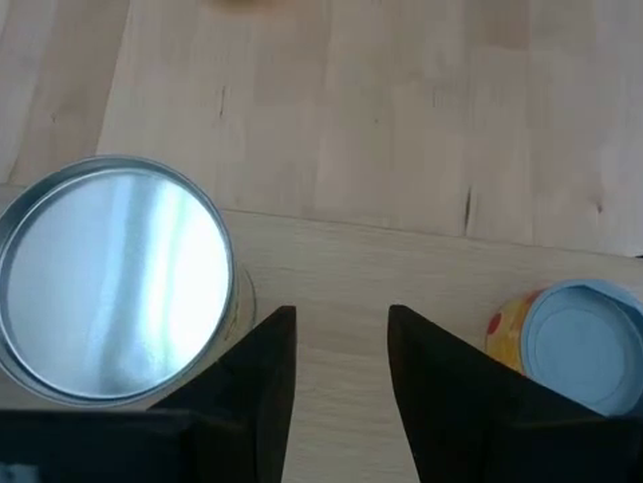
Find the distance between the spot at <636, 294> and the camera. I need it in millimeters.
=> Around 229 millimeters.
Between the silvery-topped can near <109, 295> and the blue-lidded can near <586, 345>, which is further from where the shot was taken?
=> The blue-lidded can.
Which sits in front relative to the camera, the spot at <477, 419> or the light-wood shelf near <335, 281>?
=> The spot at <477, 419>.
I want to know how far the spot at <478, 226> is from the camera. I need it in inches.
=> Around 11.0 inches.
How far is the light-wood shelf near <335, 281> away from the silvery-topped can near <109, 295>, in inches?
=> Around 4.8 inches.
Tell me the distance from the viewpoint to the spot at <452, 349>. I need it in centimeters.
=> Around 8.0 centimeters.
